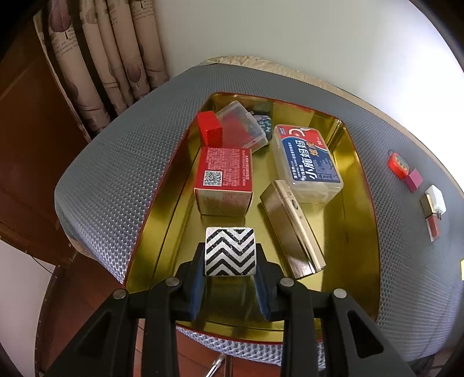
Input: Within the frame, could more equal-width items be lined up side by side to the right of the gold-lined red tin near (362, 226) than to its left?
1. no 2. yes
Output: 1. no
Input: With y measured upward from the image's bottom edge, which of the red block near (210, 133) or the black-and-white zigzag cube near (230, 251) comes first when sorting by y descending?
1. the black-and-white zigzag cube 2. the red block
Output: 2. the red block
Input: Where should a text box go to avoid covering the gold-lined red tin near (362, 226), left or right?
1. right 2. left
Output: 2. left
